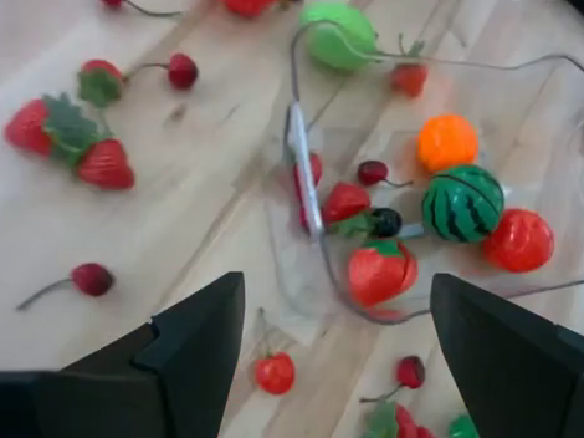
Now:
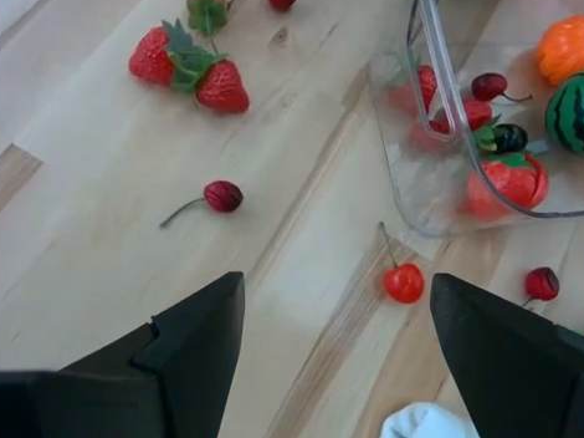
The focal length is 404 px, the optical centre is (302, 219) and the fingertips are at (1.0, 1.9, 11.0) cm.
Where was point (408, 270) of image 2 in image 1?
[280, 361]
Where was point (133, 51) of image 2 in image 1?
[10, 120]
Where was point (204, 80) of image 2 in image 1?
[85, 157]
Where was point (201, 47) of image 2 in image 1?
[90, 120]
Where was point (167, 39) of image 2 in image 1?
[46, 113]
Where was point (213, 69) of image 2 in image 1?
[94, 148]
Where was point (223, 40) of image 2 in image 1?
[116, 112]
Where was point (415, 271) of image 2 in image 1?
[287, 362]
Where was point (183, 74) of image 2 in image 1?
[62, 149]
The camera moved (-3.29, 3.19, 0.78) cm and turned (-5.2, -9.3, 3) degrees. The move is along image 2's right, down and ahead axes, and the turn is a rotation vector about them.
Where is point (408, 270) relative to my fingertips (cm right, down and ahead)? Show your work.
Match in image 1: (280, 361)
Lens distortion: small
Corrected for the turn = (280, 361) rotated by (5.2, 9.3, -3) degrees = (352, 321)
Shift in x = 352 − 408 = -56 px
Pixels from centre = 352 − 302 = 50 px
Depth = (focal length × move right − pixels from centre × move ahead) ÷ shift = (404 × (-3.29) − 50 × 0.78) ÷ (-56) = (-1329.16 − 39) ÷ (-56) = -1368.16 ÷ (-56) = 24.4 cm
Right of the camera = (x − centre x) × depth ÷ focal length = (408 − 302) × 24.4 ÷ 404 = 6.4 cm
Down from the camera = (y − centre y) × depth ÷ focal length = (270 − 219) × 24.4 ÷ 404 = 3.1 cm
Offset = (right, down, depth) − fingertips = (6.4, 3.1, 24.4) − (1.0, 1.9, 11.0) = (5.4, 1.2, 13.4) cm
Between the fingers? no
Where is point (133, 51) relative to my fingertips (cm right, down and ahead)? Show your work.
Match in image 1: (10, 120)
Lens distortion: small
Corrected for the turn = (10, 120) rotated by (5.2, 9.3, -3) degrees = (90, 105)
Shift in y = 105 − 51 = 54 px
Pixels from centre = 105 − 219 = -114 px
Depth = (focal length × move down − pixels from centre × move ahead) ÷ shift = (404 × 3.19 − (-114) × 0.78) ÷ 54 = (1288.76 − (-88.92)) ÷ 54 = 1377.68 ÷ 54 = 25.5 cm
Right of the camera = (x − centre x) × depth ÷ focal length = (133 − 302) × 25.5 ÷ 404 = -10.7 cm
Down from the camera = (y − centre y) × depth ÷ focal length = (51 − 219) × 25.5 ÷ 404 = -10.6 cm
Offset = (right, down, depth) − fingertips = (-10.7, -10.6, 25.5) − (1.0, 1.9, 11.0) = (-11.7, -12.5, 14.5) cm
Between the fingers? no
